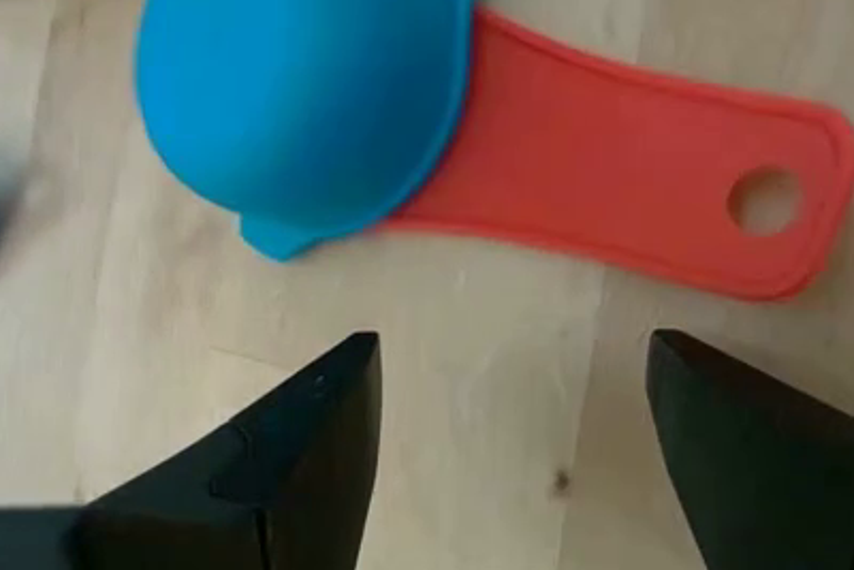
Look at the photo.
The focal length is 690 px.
> Is the light blue cup at 302,65 to the gripper's left or to its right?
I'm going with left.
> gripper pushed 1 cm where it points... still short of the light blue cup at 302,65? (Y/N)
Y.
> up/down in my cam frame to face the light blue cup at 302,65
Shift up.
